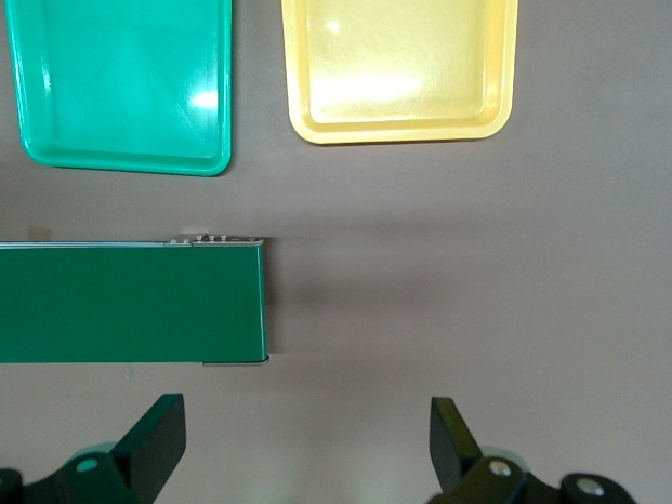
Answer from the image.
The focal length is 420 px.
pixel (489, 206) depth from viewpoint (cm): 54.7
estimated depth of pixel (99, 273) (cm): 49.7
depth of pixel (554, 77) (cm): 51.0
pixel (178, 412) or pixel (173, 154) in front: pixel (178, 412)
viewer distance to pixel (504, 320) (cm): 58.5
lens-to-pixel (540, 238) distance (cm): 55.7
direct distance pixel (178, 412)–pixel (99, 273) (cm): 42.1
